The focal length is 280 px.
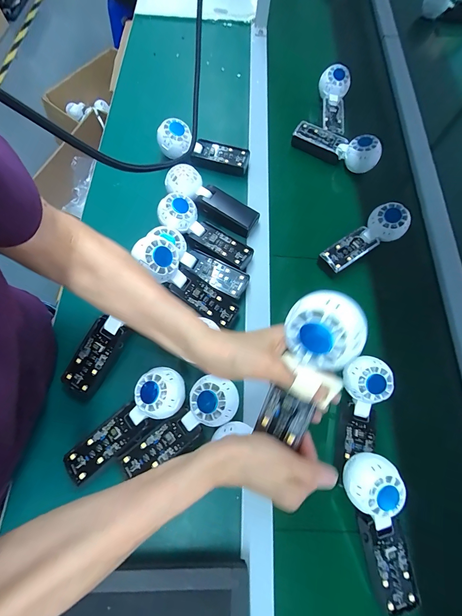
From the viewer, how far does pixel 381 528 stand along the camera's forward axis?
324 mm

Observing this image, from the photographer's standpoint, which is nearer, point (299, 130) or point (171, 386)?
point (171, 386)

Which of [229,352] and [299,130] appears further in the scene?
[299,130]

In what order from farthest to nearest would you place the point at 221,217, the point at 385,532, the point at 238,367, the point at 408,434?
1. the point at 408,434
2. the point at 221,217
3. the point at 385,532
4. the point at 238,367

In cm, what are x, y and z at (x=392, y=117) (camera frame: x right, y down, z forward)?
(49.7, -58.5, 85.4)

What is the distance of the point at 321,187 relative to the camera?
2.027 feet

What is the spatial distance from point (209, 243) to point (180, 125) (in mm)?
244

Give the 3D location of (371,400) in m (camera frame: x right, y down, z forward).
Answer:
(0.188, 0.124, 0.371)

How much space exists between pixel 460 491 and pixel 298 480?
0.690 metres

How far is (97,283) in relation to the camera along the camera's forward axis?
0.279 meters

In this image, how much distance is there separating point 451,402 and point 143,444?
698 millimetres

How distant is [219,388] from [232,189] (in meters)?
0.395

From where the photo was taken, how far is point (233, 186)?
548mm

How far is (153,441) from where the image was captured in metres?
0.355

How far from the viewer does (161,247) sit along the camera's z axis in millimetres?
366

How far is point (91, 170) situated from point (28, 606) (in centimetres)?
98.2

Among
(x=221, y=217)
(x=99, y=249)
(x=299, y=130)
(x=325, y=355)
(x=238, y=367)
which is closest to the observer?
(x=325, y=355)

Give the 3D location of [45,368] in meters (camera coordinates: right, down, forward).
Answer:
(-0.266, 0.088, 0.399)

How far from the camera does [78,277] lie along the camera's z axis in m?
0.281

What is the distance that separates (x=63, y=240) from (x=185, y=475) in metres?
0.237

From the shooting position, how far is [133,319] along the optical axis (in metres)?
0.279

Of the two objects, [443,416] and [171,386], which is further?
[443,416]

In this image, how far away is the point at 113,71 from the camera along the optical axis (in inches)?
54.24
